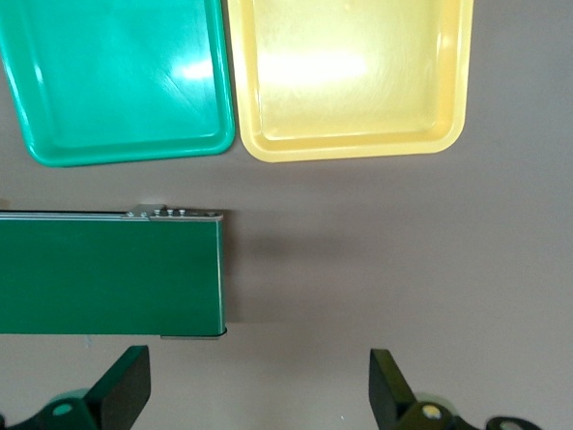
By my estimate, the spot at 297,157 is 45 cm from the camera.
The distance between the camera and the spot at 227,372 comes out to 56 cm.
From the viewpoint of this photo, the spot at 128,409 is 13 cm away.
